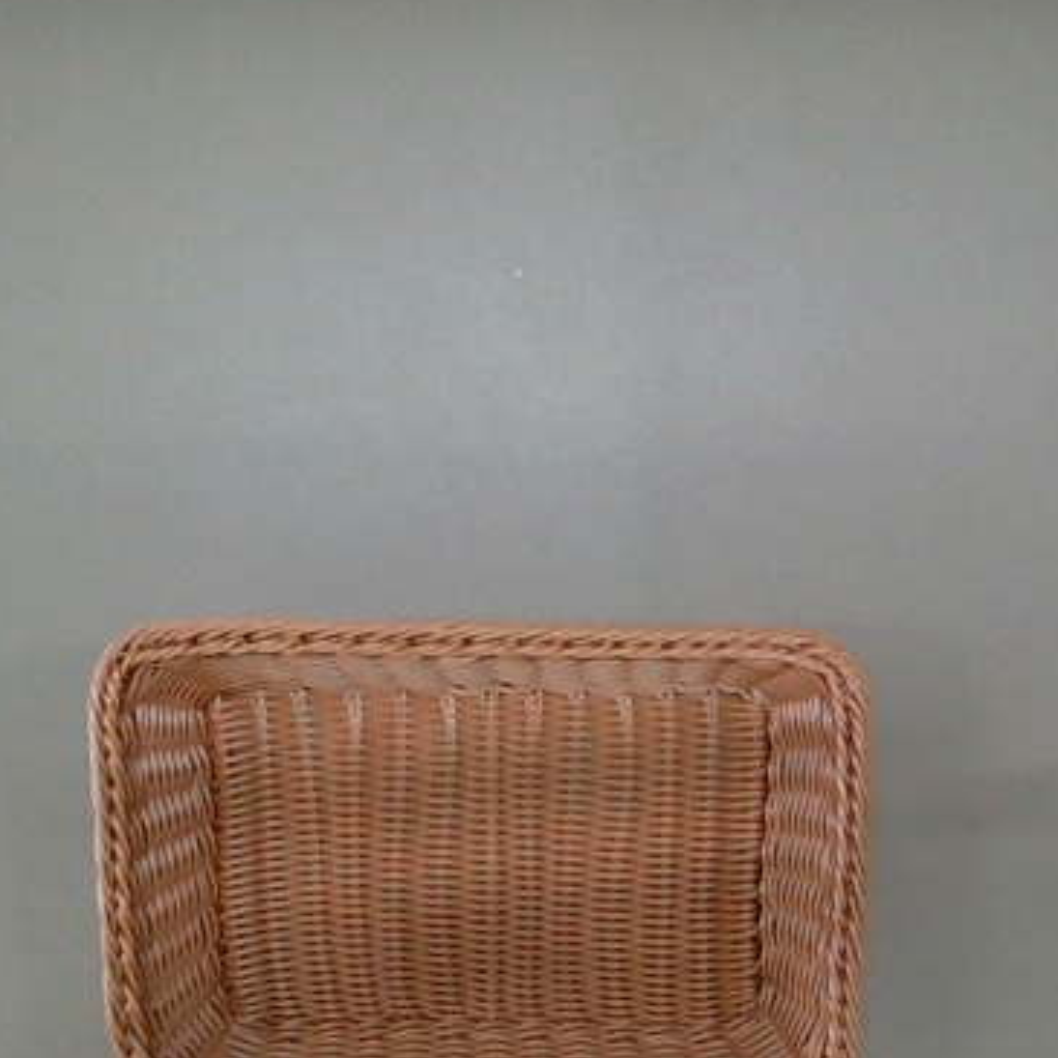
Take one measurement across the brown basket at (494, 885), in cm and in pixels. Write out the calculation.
Real size ≈ 34.5 cm
Edges: (101, 880), (860, 886)
Apparent size = sqrt((860 - 101)^2 + (886 - 880)^2) = 759 px
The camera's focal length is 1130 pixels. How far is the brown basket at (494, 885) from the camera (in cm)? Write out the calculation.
Depth = focal length * real size / apparent size = 1130 * 34.5 / 759 = 51.4 cm
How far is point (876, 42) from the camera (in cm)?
51.1
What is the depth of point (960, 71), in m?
0.51
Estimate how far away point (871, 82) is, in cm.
51.3
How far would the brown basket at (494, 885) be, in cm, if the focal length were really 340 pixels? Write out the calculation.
Depth = focal length * real size / apparent size = 340 * 34.5 / 759 = 15.5 cm
